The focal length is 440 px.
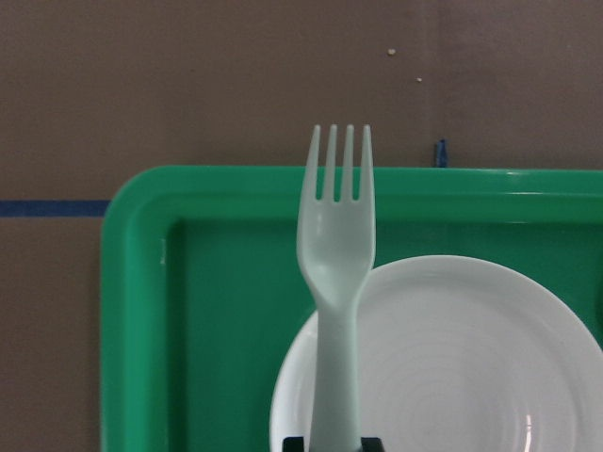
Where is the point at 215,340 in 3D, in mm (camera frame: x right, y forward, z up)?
(-50, 253, -65)

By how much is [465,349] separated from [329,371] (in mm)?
130

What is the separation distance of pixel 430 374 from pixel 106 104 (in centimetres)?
24.8

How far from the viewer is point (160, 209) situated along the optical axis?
9.20 inches

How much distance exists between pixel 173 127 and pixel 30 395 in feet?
0.590

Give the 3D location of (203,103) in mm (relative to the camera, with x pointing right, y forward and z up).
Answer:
(-59, 265, 76)

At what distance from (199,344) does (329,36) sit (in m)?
0.199

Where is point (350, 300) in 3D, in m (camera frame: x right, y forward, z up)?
(0.016, 0.145, -0.024)

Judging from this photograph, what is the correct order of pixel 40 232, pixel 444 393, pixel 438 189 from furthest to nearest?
pixel 40 232
pixel 444 393
pixel 438 189

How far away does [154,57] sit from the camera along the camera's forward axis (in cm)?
26.7

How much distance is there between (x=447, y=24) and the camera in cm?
26.4

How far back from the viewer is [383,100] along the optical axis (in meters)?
0.262

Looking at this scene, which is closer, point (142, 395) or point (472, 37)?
point (142, 395)

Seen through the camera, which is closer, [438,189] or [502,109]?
[438,189]

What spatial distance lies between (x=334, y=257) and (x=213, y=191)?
98 millimetres

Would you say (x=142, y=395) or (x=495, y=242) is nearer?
(x=142, y=395)

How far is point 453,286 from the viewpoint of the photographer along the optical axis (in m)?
0.241

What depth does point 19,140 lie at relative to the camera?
26.7cm

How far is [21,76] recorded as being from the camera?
0.884ft

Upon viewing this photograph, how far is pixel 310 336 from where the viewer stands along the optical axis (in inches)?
9.31

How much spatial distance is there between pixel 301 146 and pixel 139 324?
5.28 inches

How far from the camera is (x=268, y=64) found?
265 mm

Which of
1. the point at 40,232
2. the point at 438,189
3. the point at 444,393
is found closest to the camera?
the point at 438,189
